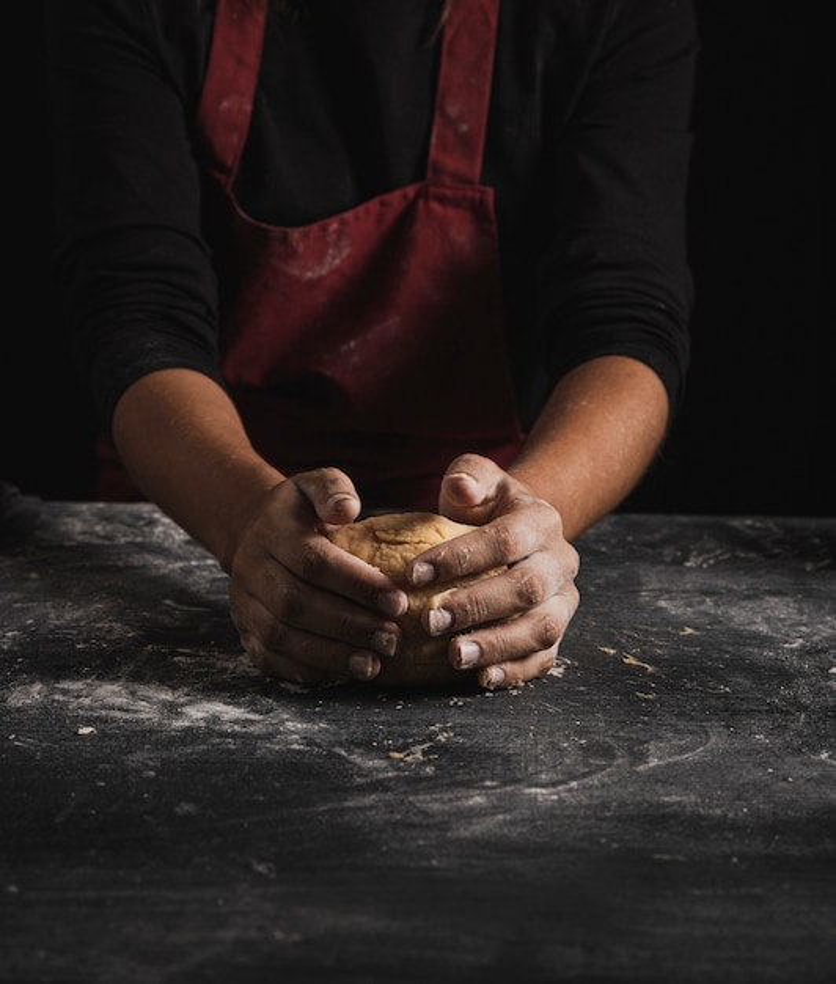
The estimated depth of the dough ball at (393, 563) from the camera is 45.6 in.
